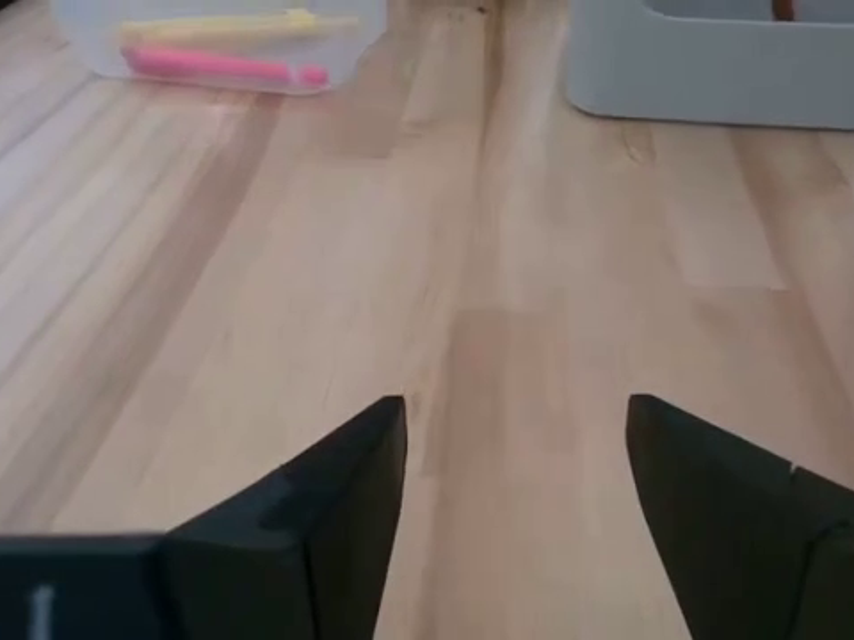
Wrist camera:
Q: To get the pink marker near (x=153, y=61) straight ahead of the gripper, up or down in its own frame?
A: Shift up.
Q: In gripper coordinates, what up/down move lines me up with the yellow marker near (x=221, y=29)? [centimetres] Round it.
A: Move the gripper 10 cm up.
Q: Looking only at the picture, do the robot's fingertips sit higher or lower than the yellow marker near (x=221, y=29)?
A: The robot's fingertips are lower in the picture.
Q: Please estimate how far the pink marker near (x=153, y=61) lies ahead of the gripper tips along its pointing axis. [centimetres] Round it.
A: Close to 29 cm.
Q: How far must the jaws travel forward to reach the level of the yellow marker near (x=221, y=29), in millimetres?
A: Roughly 273 mm.
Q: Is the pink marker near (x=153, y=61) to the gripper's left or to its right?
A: Looks like left.
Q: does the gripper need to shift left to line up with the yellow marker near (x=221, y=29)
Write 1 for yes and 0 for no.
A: 1
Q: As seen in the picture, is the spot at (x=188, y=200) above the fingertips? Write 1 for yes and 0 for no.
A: 1.
